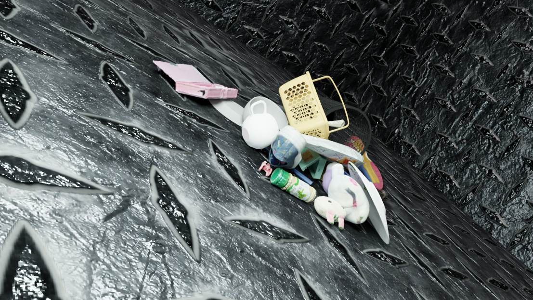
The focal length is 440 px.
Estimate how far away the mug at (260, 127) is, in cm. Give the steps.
Opposite edges: (260, 99), (260, 149)
Actual span ≈ 12.5 cm
Span in pixels = 149 - 99 = 50 px
Depth = focal length × actual span / span in pixels = 440 × 12.5 / 50 = 110.0 cm
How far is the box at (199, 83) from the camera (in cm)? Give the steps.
Opposite edges: (153, 61), (236, 95)
Actual span ≈ 25.1 cm
Span in pixels = √((236 - 153)² + (95 - 61)²) = 90 px
Depth = focal length × actual span / span in pixels = 440 × 25.1 / 90 = 122.7 cm
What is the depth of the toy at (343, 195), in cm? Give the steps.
Opposite edges: (326, 167), (365, 220)
Actual span ≈ 16.8 cm
Span in pixels = √((365 - 326)² + (220 - 167)²) = 66 px
Depth = focal length × actual span / span in pixels = 440 × 16.8 / 66 = 112.0 cm
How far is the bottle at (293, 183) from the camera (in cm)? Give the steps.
Opposite edges: (271, 173), (315, 197)
Actual span ≈ 11.4 cm
Span in pixels = √((315 - 271)² + (197 - 173)²) = 50 px
Depth = focal length × actual span / span in pixels = 440 × 11.4 / 50 = 100.3 cm
